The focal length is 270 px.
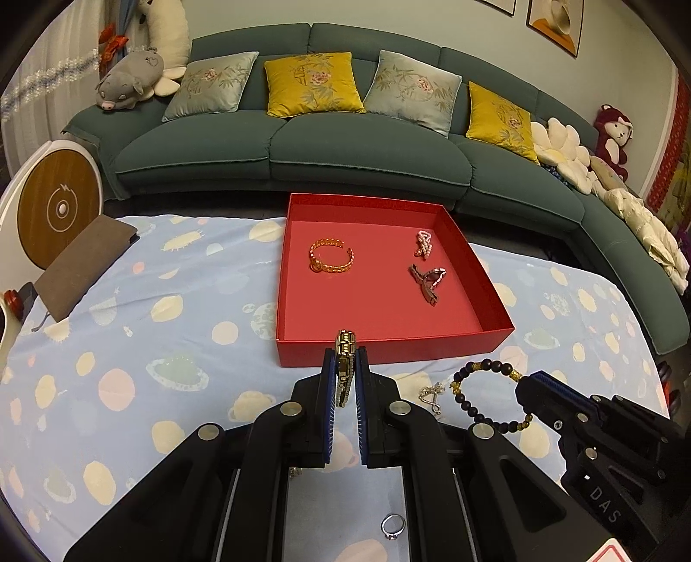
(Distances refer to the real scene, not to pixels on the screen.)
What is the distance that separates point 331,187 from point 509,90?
4.226 feet

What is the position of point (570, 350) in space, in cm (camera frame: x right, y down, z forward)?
(33.6, 9.0, 29.0)

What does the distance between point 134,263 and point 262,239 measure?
20.0 cm

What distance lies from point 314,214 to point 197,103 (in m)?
1.071

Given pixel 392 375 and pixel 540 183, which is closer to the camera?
pixel 392 375

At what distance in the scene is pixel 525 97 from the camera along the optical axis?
1.018 metres

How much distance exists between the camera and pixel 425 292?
1.059 ft

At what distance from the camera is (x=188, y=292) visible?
280 mm

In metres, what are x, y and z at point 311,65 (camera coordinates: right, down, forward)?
(-0.158, -1.006, 0.877)

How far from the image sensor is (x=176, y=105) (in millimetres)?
839

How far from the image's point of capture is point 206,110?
87.2cm

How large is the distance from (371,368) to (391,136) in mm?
856

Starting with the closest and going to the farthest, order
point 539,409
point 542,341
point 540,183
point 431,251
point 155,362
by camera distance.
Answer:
point 539,409 → point 155,362 → point 542,341 → point 431,251 → point 540,183

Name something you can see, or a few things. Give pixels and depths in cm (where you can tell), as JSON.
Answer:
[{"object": "gold link watch band", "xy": [345, 366]}, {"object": "gold chain bracelet", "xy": [332, 261]}, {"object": "brown pouch", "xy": [81, 263]}, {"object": "red tray", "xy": [389, 346], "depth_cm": 22.6}, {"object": "green sofa", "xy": [301, 146], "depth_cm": 76.2}, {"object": "silver ring", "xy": [392, 525]}]

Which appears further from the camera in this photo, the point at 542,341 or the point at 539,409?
the point at 542,341

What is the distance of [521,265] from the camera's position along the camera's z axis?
402 mm

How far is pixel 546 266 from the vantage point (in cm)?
41.8

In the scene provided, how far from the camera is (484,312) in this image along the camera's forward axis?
0.971ft
